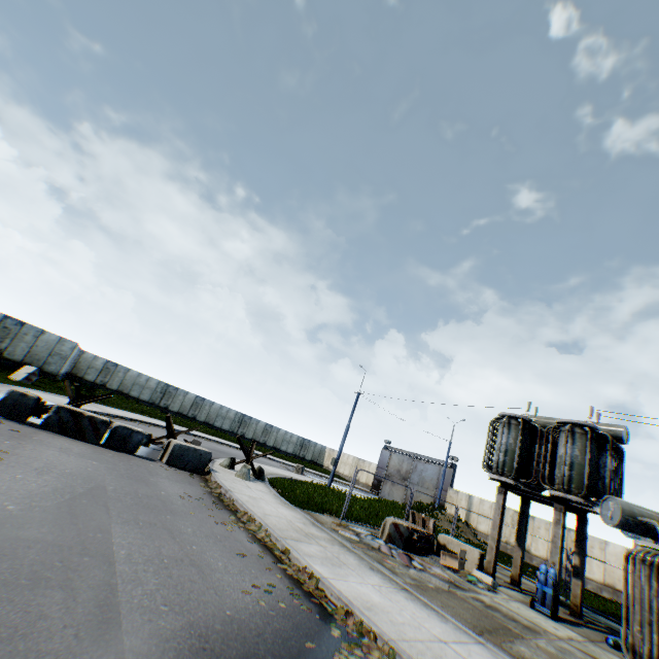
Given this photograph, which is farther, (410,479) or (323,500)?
(410,479)

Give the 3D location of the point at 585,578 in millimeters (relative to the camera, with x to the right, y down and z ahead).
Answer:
(19026, 18490, 24500)

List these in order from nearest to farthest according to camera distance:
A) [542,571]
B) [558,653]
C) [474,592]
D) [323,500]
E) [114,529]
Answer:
[114,529], [558,653], [474,592], [542,571], [323,500]

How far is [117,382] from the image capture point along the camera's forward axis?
3859 centimetres

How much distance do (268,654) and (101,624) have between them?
76.5 inches

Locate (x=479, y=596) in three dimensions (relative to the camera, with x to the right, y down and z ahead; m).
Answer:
(4.47, 7.98, 9.84)

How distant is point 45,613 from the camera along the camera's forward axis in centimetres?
336

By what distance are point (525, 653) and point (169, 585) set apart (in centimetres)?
720

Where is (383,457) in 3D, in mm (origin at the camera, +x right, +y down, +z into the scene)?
(7275, 17252, 44344)

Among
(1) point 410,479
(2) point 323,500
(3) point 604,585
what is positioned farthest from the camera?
(1) point 410,479

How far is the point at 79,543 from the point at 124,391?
39.9 m

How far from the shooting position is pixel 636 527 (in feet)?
29.0

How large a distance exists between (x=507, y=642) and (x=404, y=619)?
9.21ft

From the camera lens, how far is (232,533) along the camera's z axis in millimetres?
7773

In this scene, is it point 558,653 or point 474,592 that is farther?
point 474,592

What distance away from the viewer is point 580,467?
1220 cm

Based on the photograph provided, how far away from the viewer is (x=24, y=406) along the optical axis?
10773 millimetres

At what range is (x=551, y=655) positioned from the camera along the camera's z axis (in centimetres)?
715

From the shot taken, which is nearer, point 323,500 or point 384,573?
point 384,573

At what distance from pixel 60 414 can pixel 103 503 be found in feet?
20.9

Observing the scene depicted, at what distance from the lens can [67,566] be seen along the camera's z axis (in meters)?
4.23

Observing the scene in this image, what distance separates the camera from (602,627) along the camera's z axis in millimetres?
12227

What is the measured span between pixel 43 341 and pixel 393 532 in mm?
28858
